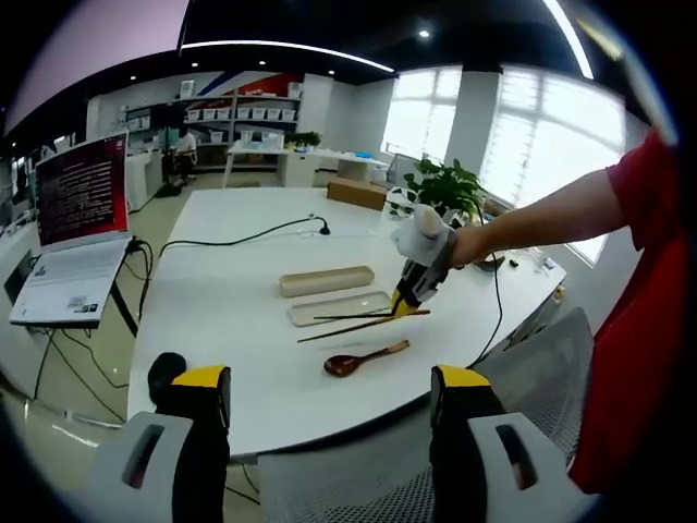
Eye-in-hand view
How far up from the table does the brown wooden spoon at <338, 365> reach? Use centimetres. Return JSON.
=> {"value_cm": 1.7}
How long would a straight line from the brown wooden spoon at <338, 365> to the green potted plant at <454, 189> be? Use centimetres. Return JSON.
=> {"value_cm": 101.7}
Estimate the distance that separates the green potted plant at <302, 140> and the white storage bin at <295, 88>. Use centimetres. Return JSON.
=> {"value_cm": 267.0}
